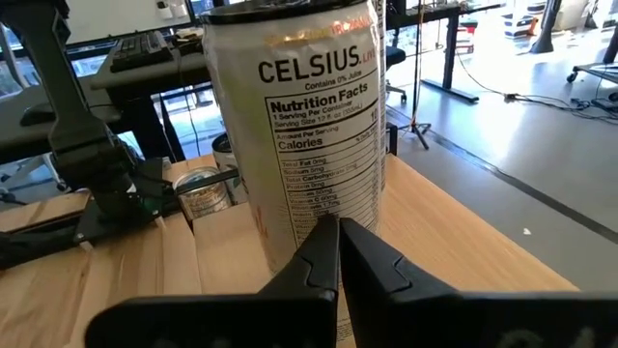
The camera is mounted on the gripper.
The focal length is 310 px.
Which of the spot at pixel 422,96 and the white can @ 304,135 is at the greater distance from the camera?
The spot at pixel 422,96.
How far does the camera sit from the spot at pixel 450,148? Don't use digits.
Two hundred twenty-four centimetres.
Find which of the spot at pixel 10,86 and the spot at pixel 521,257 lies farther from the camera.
The spot at pixel 10,86.
